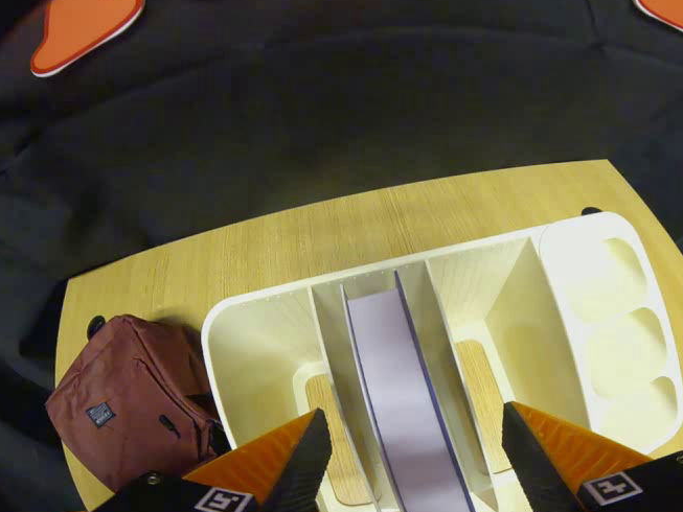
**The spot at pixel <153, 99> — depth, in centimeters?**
25.4 cm.

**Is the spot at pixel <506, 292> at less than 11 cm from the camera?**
No.

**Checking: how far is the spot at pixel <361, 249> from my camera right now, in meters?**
0.451 m.

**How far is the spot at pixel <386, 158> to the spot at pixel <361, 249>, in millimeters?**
141 mm.

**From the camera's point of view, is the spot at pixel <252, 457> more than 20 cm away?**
No.

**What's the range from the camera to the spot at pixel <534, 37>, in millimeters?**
218 mm.

